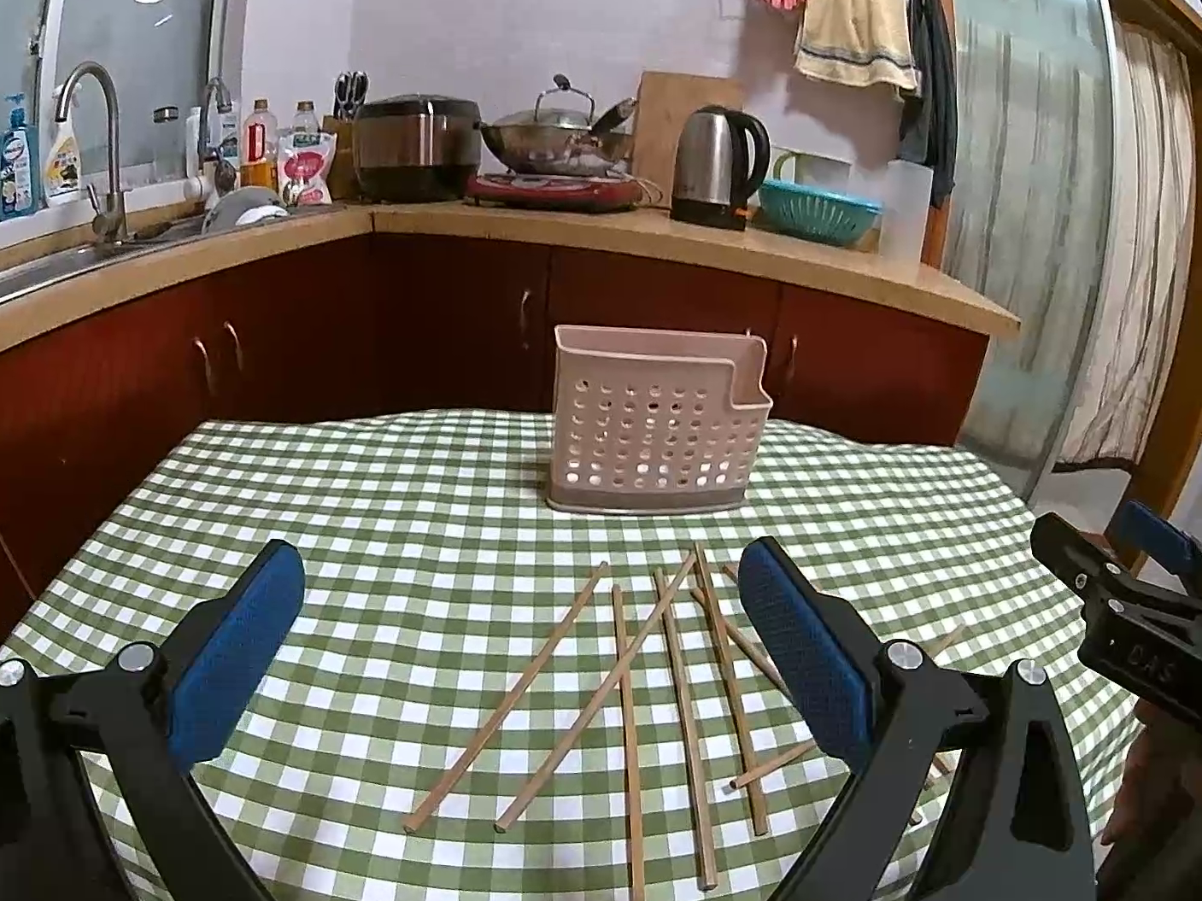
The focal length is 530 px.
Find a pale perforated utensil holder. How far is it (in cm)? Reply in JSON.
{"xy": [662, 418], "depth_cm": 40.0}
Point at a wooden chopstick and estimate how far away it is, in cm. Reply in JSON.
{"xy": [454, 773], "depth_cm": 22.2}
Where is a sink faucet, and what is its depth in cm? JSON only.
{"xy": [112, 230], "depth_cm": 76.6}
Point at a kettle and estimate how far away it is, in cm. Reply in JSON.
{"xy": [719, 172], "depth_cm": 83.8}
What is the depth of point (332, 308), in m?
0.878
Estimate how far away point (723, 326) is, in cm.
74.8
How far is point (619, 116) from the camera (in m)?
0.739
